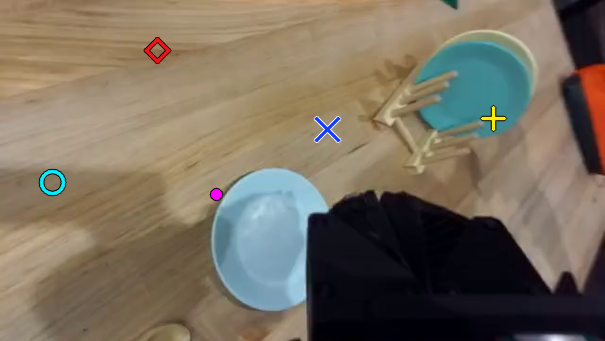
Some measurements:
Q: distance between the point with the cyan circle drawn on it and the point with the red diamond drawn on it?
11.9 cm

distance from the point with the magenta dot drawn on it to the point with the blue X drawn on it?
13.4 cm

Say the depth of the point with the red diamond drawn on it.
26.1 cm

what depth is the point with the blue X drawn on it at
34.4 cm

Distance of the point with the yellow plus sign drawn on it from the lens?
37.9 cm

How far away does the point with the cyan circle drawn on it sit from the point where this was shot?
21.2 cm

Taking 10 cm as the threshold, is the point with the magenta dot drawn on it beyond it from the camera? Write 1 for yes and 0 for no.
1

